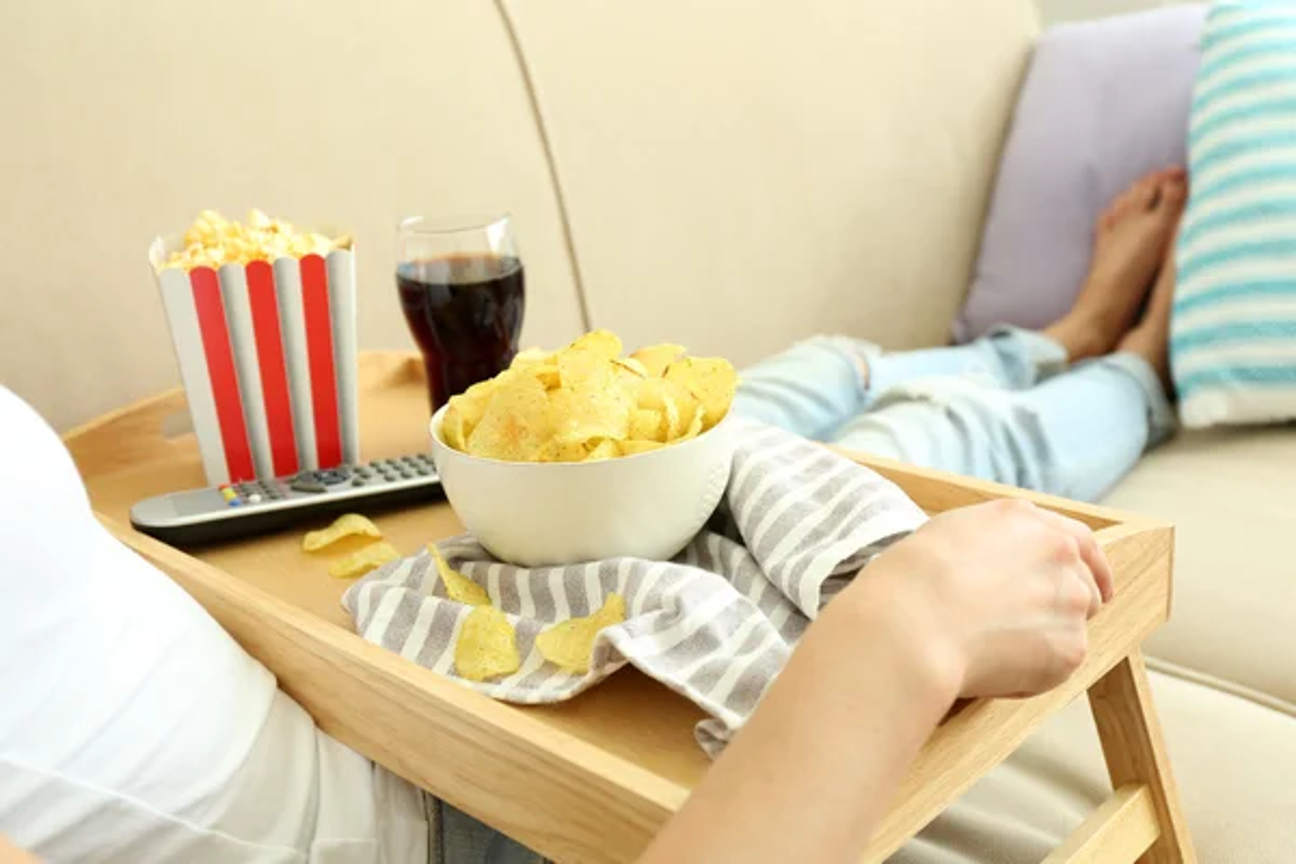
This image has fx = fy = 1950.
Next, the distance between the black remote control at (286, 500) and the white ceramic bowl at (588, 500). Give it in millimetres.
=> 236 mm
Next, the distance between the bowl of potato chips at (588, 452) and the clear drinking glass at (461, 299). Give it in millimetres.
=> 265 mm
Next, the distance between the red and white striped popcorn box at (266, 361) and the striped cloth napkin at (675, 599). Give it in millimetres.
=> 376 mm
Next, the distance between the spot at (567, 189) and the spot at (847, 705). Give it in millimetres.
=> 887 mm
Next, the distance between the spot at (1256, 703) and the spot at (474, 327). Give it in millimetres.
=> 541 mm
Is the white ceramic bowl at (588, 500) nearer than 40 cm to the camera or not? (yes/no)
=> No
